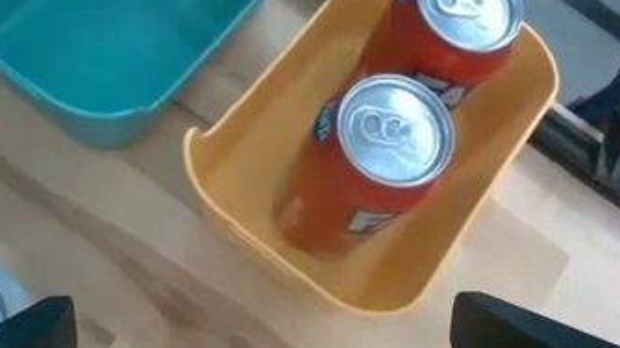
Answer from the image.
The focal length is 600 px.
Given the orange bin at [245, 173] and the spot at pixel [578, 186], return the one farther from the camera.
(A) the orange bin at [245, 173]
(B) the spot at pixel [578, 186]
B

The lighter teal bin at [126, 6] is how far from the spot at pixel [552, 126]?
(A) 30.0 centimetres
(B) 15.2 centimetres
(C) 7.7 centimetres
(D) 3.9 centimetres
A

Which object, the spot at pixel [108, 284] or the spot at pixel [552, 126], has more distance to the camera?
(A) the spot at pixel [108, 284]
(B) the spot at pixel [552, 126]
B

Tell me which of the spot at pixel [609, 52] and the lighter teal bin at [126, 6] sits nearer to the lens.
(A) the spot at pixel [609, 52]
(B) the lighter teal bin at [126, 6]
B

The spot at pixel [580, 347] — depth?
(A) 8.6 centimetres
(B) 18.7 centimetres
A

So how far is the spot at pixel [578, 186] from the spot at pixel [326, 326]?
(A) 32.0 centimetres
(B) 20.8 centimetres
B

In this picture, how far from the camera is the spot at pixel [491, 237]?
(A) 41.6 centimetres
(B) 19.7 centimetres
A

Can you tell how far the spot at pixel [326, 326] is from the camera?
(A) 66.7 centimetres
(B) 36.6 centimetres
B

